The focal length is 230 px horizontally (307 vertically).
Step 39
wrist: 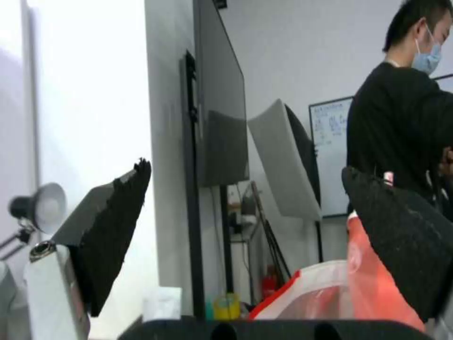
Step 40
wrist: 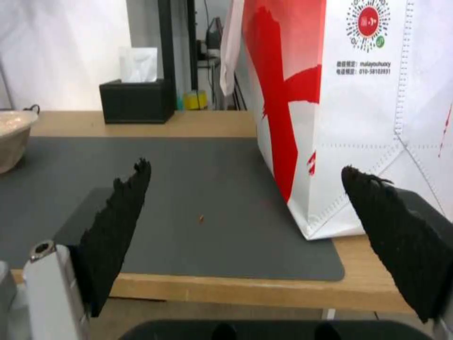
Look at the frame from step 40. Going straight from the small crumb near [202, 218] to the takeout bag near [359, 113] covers 23.2 cm.
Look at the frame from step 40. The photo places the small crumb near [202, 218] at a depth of 34.9 cm.
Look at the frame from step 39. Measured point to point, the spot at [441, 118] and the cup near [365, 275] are 81.0 cm apart.
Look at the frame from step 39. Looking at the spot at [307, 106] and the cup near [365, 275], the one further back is the spot at [307, 106].
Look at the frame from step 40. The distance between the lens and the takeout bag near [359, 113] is 25.7 cm.
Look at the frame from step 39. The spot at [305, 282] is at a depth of 33.6 cm.
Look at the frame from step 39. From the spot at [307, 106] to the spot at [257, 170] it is 87.1 cm.
